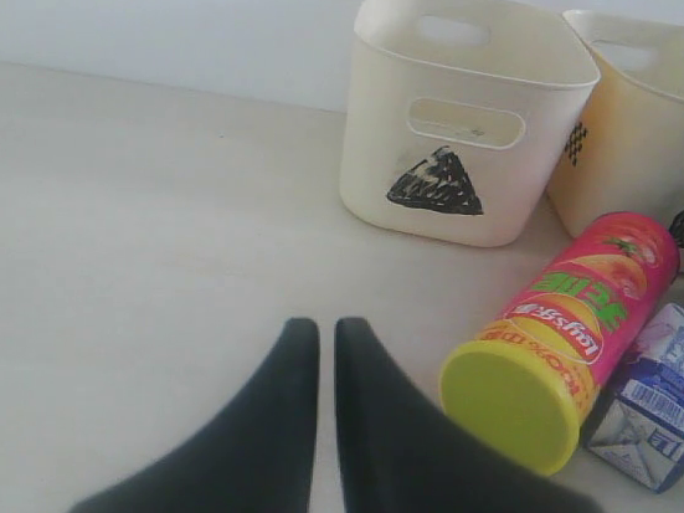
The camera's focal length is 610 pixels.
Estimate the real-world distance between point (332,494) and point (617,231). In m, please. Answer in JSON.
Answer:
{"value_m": 0.251}
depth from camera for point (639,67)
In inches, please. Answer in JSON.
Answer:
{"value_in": 25.0}
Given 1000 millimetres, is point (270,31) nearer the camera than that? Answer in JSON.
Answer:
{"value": true}
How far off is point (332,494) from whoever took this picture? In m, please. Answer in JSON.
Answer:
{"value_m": 0.304}
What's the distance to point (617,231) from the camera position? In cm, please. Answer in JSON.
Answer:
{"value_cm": 40.9}
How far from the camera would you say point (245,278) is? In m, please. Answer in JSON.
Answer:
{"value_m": 0.415}
